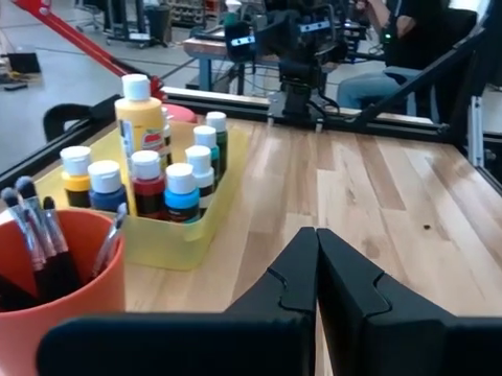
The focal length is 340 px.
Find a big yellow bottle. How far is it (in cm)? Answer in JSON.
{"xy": [141, 123], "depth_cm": 36.5}
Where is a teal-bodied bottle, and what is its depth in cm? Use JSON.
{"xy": [204, 132], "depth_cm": 42.3}
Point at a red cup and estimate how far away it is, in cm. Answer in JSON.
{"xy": [8, 332], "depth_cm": 16.0}
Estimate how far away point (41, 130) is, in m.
2.50
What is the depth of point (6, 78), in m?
3.38
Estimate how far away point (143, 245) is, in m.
0.34
